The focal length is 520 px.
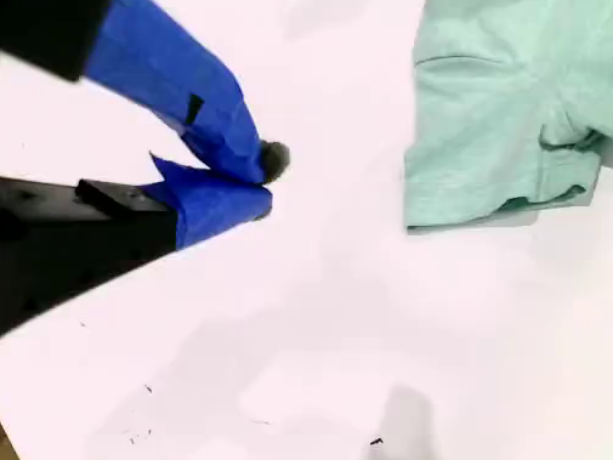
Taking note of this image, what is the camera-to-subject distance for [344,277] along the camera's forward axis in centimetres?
20.4

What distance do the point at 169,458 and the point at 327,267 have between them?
116mm

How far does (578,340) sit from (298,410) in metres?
0.102

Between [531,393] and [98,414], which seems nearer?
[531,393]

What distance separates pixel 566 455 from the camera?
0.143 meters

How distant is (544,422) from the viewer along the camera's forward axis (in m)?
0.148

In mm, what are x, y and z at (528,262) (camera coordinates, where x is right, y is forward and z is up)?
(68, 161, -11)

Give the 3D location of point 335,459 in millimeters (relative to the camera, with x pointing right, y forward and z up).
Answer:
(10, 185, -86)

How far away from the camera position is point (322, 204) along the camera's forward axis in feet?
0.725

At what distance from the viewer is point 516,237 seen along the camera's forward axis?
16.6 cm

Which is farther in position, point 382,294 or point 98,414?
point 98,414

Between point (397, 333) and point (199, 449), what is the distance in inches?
4.16

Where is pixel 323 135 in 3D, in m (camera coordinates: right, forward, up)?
(0.008, 0.232, 0.047)

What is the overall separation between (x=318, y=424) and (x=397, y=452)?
0.032m

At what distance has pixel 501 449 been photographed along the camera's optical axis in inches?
6.03

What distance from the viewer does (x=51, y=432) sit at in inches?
11.38

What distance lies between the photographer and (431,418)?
0.550 feet

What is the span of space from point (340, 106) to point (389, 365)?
0.123m

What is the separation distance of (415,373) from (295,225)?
0.281 ft

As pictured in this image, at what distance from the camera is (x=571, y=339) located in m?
0.149

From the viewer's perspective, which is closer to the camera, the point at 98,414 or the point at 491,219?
the point at 491,219
